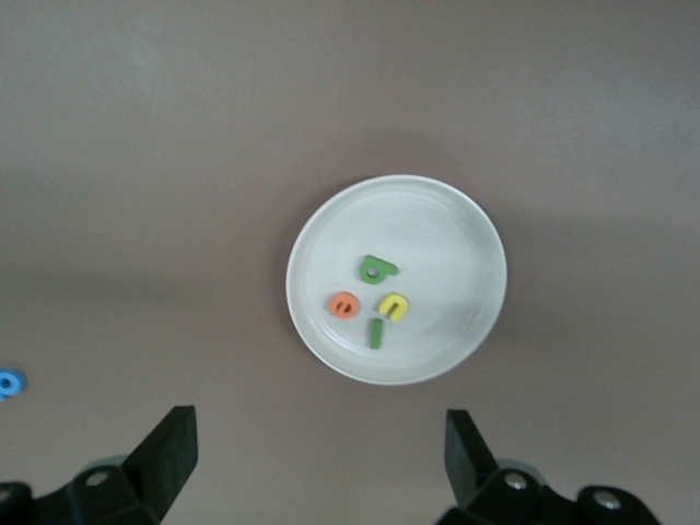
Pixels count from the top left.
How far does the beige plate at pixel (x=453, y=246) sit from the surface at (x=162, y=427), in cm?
Approx. 31.1 cm.

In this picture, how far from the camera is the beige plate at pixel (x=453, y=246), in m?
Approx. 0.392 m.

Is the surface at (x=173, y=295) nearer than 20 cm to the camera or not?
No.

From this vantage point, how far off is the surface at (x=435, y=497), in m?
Approx. 0.480 m.

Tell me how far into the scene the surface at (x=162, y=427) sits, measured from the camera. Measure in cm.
Approx. 12.8 cm.

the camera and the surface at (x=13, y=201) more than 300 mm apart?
Yes.

